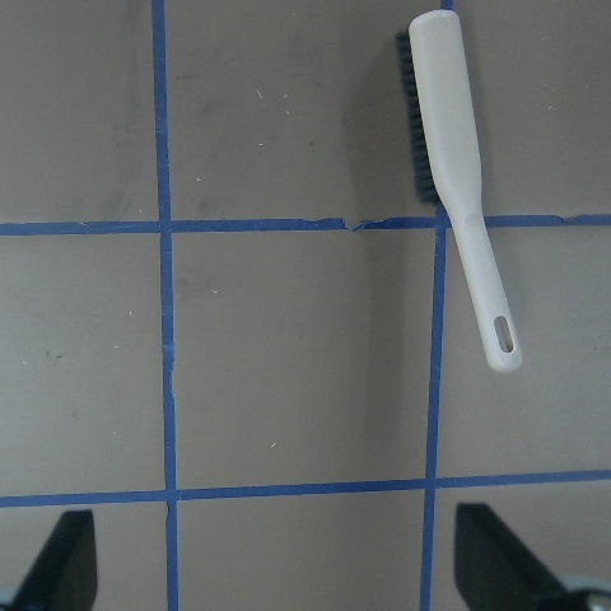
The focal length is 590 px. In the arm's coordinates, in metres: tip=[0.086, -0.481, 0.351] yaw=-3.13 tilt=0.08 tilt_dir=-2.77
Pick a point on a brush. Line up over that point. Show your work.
Brush: pixel (432, 50)
Spot straight below the gripper: (215, 343)
Error right in the picture ≈ 0.168 m
Error up in the picture ≈ 0.226 m
Picture right, in the arm's axes = (cos(yaw), sin(yaw)) = (cos(-3.13), sin(-3.13)) = (-1.000, -0.012)
Picture up, in the arm's axes = (-sin(yaw), cos(yaw)) = (0.012, -1.000)
Move = error right * picture right + error up * picture up = 0.168 * (-1.000, -0.012) + 0.226 * (0.012, -1.000) = (-0.165, -0.228) m
Goal = tip + move = (0.086, -0.481) + (-0.165, -0.228) = (-0.079, -0.709) m
Distance to move = sqrt((-0.165)^2 + (-0.228)^2) = 0.281 m
Lined up already (within 0.02 m)? 0.281 >= 0.02, so no
